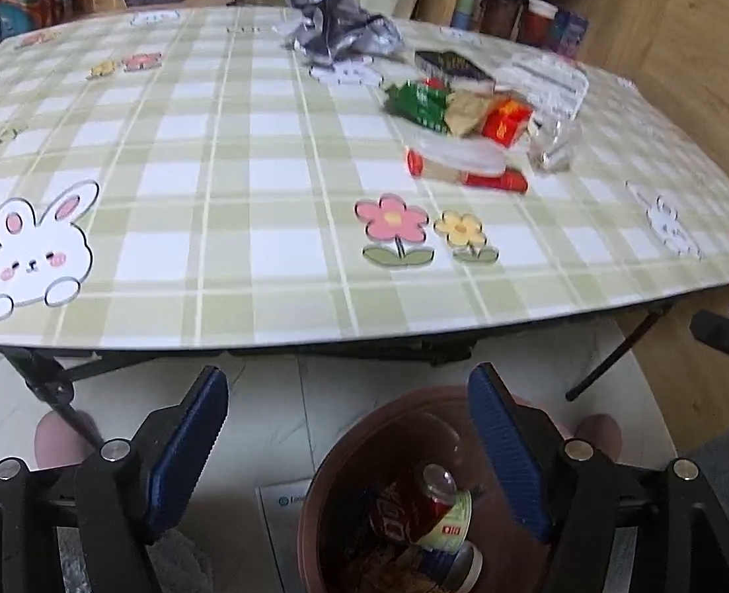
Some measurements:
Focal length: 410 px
> Pick the nearer of the red can at (418, 503) and the green packet at (418, 103). Tell me briefly.
The green packet is the nearer one.
> Pick the nearer of the green plaid table at (216, 192) and the grey crumpled bag at (335, 27). Tell me briefly.
The green plaid table is the nearer one.
> Pick the nearer of pixel (679, 310) and the red box at (507, 123). Tell me briefly.
The red box at (507, 123) is the nearer one.
> Pick the nearer of pixel (577, 479) and the red-and-white wrapper at (464, 169). Tell me briefly.
Pixel (577, 479) is the nearer one.
